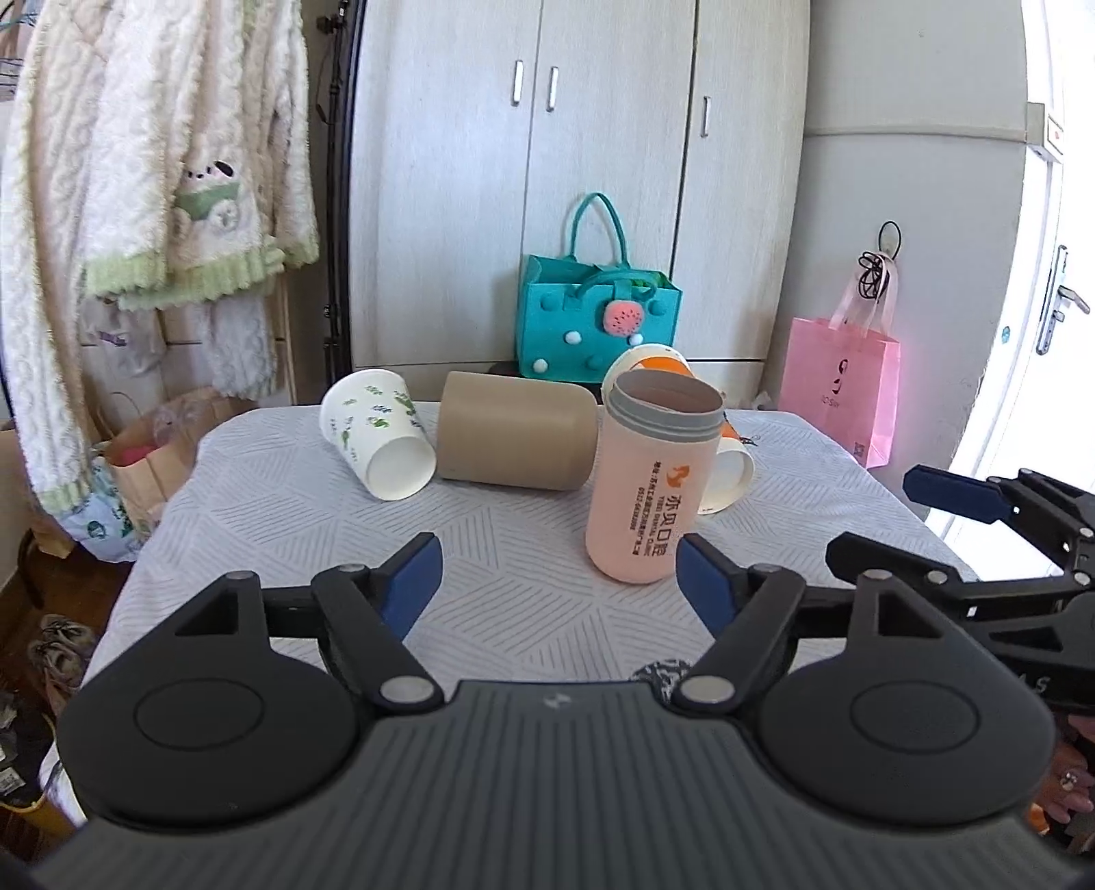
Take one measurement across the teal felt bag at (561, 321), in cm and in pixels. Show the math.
True span ≈ 26.7 cm
Endpoints: (517, 356), (632, 267)
Span in pixels = √((632 - 517)² + (356 - 267)²) = 145 px
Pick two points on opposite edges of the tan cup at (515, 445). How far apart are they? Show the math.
True span ≈ 7.2 cm
Endpoints: (511, 485), (523, 378)
Span in pixels = √((523 - 511)² + (485 - 378)²) = 108 px
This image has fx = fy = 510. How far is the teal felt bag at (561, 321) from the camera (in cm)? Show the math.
Distance = focal length × true span / span in pixels = 510 × 26.7 / 145 = 93.9 cm
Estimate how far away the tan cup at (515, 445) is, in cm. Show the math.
Distance = focal length × true span / span in pixels = 510 × 7.2 / 108 = 34.0 cm
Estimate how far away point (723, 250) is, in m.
1.104
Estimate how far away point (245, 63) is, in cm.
51.2
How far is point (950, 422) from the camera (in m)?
0.712
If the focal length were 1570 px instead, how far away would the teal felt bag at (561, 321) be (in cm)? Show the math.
Distance = focal length × true span / span in pixels = 1570 × 26.7 / 145 = 289.1 cm
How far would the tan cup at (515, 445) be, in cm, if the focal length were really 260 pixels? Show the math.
Distance = focal length × true span / span in pixels = 260 × 7.2 / 108 = 17.3 cm
